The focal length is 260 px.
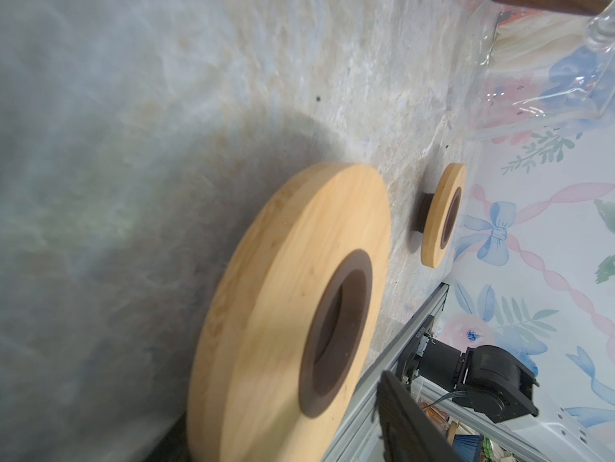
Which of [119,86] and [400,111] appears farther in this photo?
[400,111]

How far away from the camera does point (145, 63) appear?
0.054 metres

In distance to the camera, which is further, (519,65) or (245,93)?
(519,65)

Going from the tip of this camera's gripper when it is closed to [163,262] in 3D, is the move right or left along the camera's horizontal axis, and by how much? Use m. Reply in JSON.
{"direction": "left", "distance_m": 0.035}

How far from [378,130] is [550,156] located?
2.136 ft

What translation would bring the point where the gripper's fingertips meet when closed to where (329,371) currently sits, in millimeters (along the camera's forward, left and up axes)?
(16, -11, -3)

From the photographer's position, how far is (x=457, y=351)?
41.7cm

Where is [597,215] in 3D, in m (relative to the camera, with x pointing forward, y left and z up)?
(0.532, -0.588, 0.029)

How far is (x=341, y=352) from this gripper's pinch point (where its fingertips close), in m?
0.030

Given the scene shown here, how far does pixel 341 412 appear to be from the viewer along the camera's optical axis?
123 mm

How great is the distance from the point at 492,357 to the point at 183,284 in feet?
1.492

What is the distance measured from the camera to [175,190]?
6.5cm

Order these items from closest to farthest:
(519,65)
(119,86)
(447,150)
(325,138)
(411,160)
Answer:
(119,86), (325,138), (411,160), (447,150), (519,65)

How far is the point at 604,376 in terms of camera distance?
53.4 cm

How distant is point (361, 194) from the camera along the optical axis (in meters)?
0.090

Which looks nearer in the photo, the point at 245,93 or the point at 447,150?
the point at 245,93

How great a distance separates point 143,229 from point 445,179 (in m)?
0.239

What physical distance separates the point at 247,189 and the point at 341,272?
0.041 m

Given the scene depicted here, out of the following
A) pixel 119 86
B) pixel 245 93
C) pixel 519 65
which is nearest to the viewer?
pixel 119 86

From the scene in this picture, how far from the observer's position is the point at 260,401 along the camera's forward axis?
2.45 inches

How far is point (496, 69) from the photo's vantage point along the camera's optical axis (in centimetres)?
38.6

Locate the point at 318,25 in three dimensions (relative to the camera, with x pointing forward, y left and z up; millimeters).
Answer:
(92, -4, 67)

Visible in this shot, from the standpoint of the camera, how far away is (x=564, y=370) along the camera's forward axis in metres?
0.569

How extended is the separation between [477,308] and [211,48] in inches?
30.86

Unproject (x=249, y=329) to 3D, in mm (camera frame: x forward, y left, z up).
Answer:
(54, 12, -19)

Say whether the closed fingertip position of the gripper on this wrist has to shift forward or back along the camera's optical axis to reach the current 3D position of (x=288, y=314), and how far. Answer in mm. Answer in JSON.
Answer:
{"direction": "back", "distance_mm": 28}

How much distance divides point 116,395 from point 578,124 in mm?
813
